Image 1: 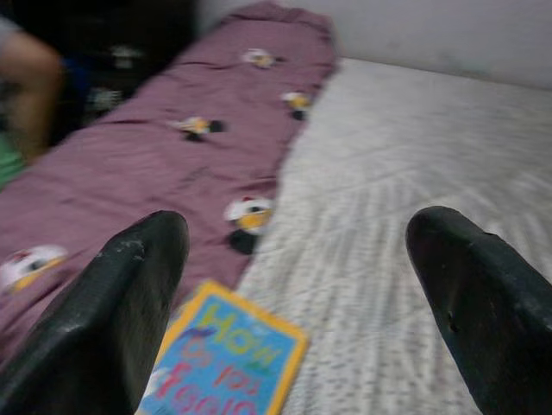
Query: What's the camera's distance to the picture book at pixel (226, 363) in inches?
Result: The picture book at pixel (226, 363) lies at roughly 16.5 inches from the camera.
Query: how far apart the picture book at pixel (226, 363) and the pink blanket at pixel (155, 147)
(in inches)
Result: The pink blanket at pixel (155, 147) lies at a distance from the picture book at pixel (226, 363) of about 20.1 inches.
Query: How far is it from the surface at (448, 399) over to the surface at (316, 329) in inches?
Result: The direct distance between the surface at (448, 399) and the surface at (316, 329) works out to 6.9 inches.
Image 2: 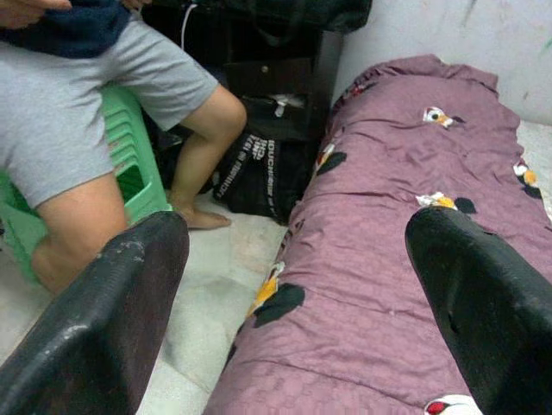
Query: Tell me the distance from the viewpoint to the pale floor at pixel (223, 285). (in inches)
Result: The pale floor at pixel (223, 285) appears at a camera distance of 41.3 inches.
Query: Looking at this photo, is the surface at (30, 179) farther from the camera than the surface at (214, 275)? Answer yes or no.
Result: No
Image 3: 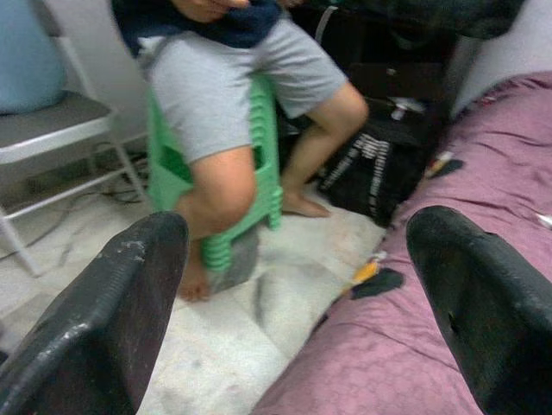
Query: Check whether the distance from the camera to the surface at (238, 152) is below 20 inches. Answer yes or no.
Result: No
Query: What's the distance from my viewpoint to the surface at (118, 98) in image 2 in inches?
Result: Measured from the camera, the surface at (118, 98) in image 2 is 30.9 inches away.
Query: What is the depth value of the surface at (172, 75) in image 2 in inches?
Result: Seen from the camera, the surface at (172, 75) in image 2 lies at a depth of 31.6 inches.
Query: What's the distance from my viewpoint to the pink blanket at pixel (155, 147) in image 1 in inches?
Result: The distance between the lens and the pink blanket at pixel (155, 147) in image 1 is 30.1 inches.
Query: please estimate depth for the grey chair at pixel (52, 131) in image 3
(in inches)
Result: The estimated depth of the grey chair at pixel (52, 131) in image 3 from the camera is 36.1 inches.
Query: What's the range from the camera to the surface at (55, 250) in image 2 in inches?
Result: The surface at (55, 250) in image 2 has a depth from the camera of 24.3 inches.
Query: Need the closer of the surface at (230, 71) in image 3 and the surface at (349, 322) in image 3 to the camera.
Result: Measured from the camera, the closer of the surface at (230, 71) in image 3 and the surface at (349, 322) in image 3 is the surface at (349, 322) in image 3.
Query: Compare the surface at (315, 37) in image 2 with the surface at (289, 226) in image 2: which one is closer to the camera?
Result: Checking the surface at (315, 37) in image 2 against the surface at (289, 226) in image 2, the one with less depth is the surface at (289, 226) in image 2.
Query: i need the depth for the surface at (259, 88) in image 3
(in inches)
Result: Relative to the camera, the surface at (259, 88) in image 3 sits at a depth of 35.6 inches.
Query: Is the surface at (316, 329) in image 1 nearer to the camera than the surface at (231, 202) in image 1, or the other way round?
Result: Of the surface at (316, 329) in image 1 and the surface at (231, 202) in image 1, the one nearer the lens is the surface at (316, 329) in image 1.
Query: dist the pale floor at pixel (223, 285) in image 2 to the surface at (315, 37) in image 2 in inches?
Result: Taking depth into account, the pale floor at pixel (223, 285) in image 2 and the surface at (315, 37) in image 2 are 30.0 inches apart.
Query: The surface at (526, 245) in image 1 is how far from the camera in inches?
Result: The range from the camera to the surface at (526, 245) in image 1 is 24.1 inches.
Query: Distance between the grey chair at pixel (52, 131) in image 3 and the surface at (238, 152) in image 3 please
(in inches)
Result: The surface at (238, 152) in image 3 lies at a distance from the grey chair at pixel (52, 131) in image 3 of about 21.9 inches.
